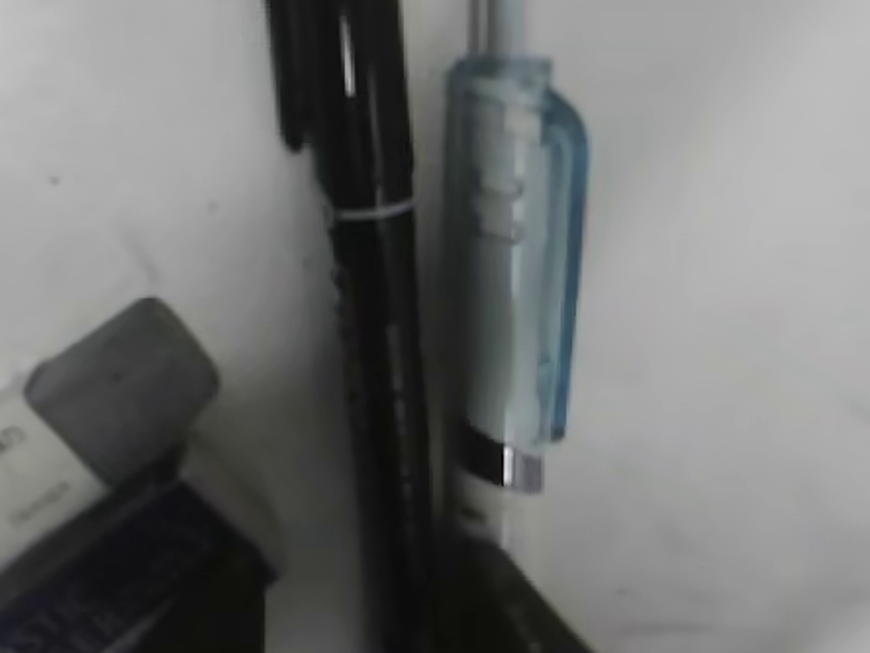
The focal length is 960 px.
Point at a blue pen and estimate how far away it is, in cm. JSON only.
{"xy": [512, 297], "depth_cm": 11.3}
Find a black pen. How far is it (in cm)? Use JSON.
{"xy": [375, 414], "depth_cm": 11.4}
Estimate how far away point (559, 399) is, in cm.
12.3
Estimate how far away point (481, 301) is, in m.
0.11
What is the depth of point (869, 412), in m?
0.13
